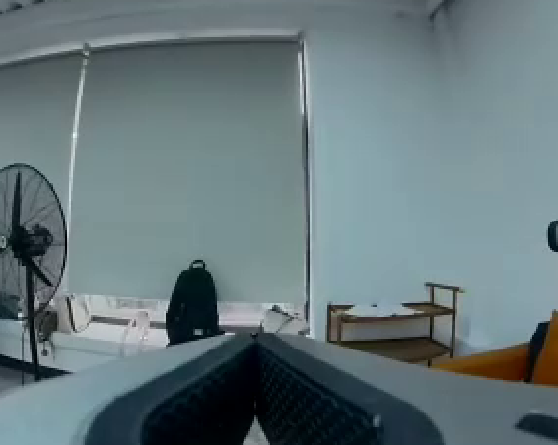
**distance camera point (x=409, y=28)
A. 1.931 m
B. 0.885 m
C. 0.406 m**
A. 1.931 m

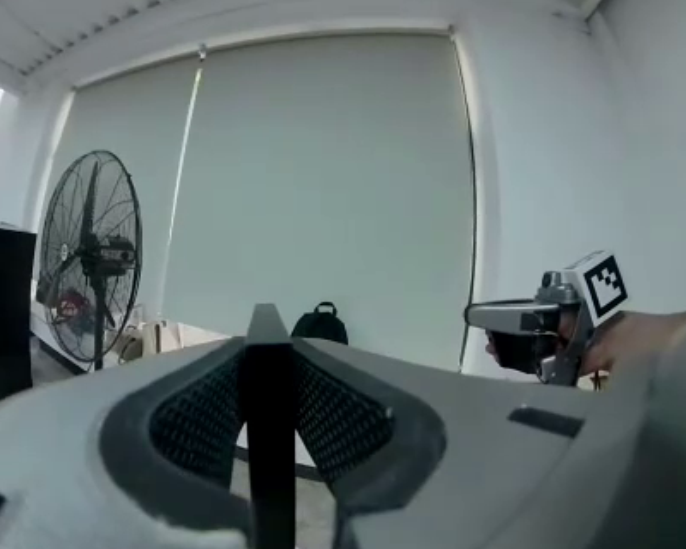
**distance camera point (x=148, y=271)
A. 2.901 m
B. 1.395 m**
B. 1.395 m

